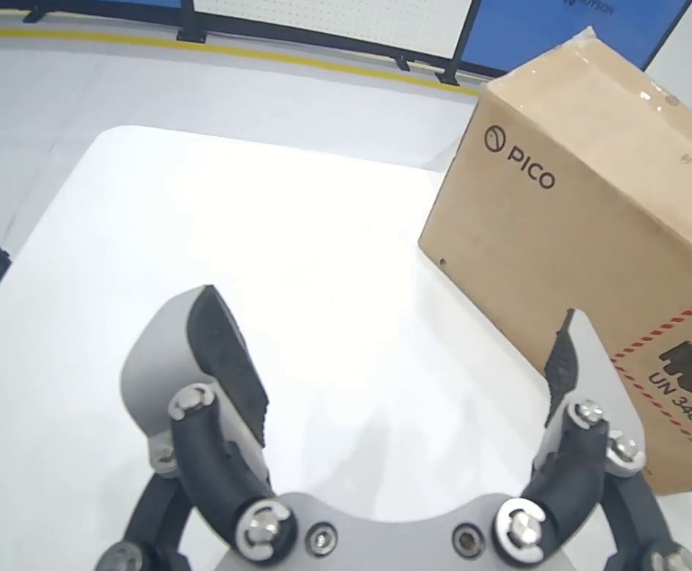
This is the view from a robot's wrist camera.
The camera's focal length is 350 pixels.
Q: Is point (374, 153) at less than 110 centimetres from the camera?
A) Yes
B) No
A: B)
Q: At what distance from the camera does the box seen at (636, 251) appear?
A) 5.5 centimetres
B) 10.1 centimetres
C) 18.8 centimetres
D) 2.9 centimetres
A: C)
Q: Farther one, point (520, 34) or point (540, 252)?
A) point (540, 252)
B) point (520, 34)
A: B)
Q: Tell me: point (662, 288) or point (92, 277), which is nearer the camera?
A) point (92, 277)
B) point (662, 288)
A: B)
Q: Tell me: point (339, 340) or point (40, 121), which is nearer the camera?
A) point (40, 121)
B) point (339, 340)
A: B)
